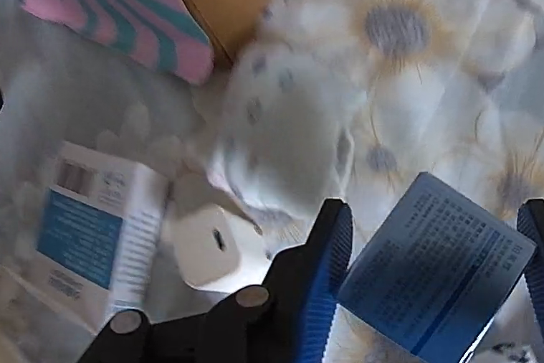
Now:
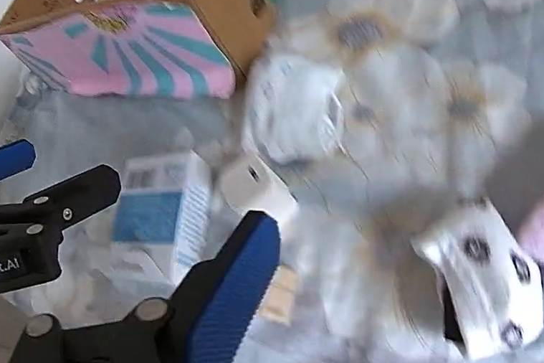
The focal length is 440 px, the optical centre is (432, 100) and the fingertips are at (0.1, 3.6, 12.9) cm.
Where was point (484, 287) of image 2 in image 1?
out of view
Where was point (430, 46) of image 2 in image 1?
[489, 80]
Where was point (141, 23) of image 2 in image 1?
out of view
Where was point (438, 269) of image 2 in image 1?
out of view
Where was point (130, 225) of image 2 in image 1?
[59, 240]
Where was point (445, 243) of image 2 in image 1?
out of view
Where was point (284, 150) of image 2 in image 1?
[266, 199]
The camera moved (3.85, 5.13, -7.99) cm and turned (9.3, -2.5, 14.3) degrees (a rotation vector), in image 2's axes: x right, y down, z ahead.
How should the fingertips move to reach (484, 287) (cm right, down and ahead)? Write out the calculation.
In image 1: out of view, so can't triangulate
Depth by eye ≈ 16.5 cm
Right of the camera ≈ 2.1 cm
Down from the camera ≈ 7.5 cm
Offset = (right, down, depth) - fingertips = (2.1, 7.5, 16.5) - (0.1, 3.6, 12.9) = (2.0, 3.9, 3.6) cm
Between the fingers? no
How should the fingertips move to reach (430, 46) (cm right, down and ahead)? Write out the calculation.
In image 1: (489, 80)
Lens distortion: small
Corrected for the turn = (489, 80) rotated by (-9.3, 2.5, -14.3) degrees = (511, 135)
Shift in y = 135 - 46 = 89 px
Pixels from centre = 135 - 100 = 35 px
Depth = (focal length × move down - pixels from centre × move ahead) / shift = (440 × 5.13 - 35 × (-7.99)) / 89 = (2257.2 - (-279.65)) / 89 = 2536.85 / 89 = 28.5 cm
Right of the camera = (x - centre x) × depth / focal length = (430 - 432) × 28.5 / 440 = -0.1 cm
Down from the camera = (y - centre y) × depth / focal length = (46 - 100) × 28.5 / 440 = -3.5 cm
Offset = (right, down, depth) - fingertips = (-0.1, -3.5, 28.5) - (0.1, 3.6, 12.9) = (-0.2, -7.1, 15.6) cm
Between the fingers? no
